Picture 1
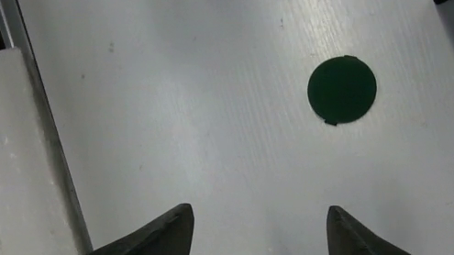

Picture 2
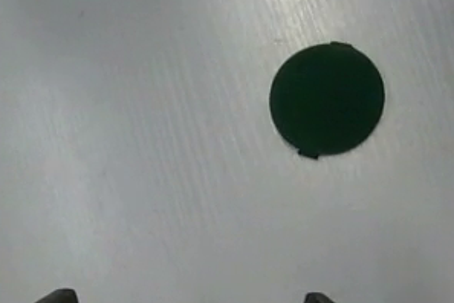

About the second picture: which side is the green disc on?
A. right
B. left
A.
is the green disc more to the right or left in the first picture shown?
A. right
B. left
A.
